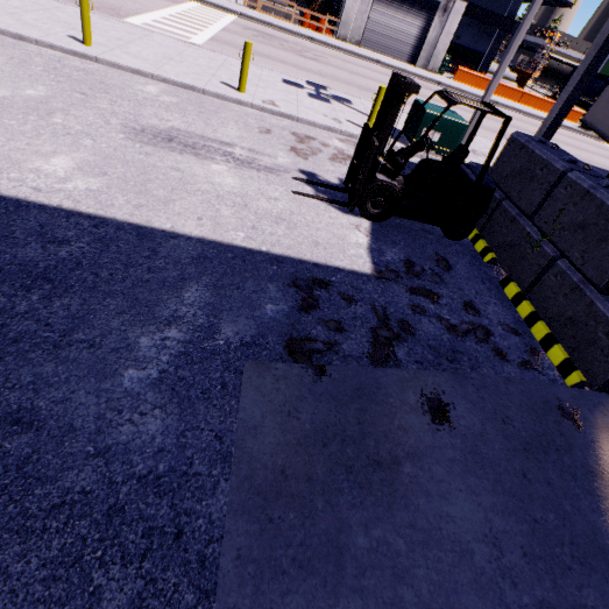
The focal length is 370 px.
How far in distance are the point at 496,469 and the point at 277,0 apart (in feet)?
115

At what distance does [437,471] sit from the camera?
3038 millimetres

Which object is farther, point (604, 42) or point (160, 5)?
point (160, 5)

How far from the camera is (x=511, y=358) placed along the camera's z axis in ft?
16.0

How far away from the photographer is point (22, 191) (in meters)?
4.71

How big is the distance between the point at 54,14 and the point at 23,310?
12.3 meters

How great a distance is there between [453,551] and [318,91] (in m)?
14.1

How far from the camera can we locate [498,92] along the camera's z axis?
106 feet

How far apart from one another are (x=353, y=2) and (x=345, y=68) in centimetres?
1168

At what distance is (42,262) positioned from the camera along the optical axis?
12.9 ft

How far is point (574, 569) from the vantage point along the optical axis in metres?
2.60

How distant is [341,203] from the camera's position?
683 cm

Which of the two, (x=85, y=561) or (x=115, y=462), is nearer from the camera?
(x=85, y=561)

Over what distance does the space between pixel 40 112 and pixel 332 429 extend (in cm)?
720

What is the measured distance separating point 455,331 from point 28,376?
4.68 m

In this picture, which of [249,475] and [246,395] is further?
[246,395]

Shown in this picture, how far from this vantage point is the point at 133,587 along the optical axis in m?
2.22

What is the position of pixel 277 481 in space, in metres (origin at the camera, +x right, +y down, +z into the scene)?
(-0.20, 1.35, 2.84)

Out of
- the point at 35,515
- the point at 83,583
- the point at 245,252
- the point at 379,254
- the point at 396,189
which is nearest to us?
the point at 83,583

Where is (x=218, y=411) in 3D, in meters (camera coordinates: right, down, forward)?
(-0.73, 0.92, 3.20)

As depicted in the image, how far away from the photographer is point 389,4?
28.5m

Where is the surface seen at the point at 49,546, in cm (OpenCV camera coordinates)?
(-152, 145, 226)

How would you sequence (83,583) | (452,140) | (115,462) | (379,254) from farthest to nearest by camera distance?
1. (452,140)
2. (379,254)
3. (115,462)
4. (83,583)
